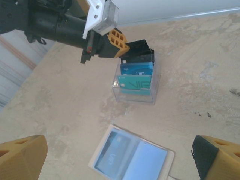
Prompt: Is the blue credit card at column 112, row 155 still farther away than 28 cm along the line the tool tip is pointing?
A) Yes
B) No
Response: B

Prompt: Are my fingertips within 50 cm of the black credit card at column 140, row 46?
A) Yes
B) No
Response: A

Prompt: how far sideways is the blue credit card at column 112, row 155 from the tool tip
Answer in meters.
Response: 0.017 m to the left

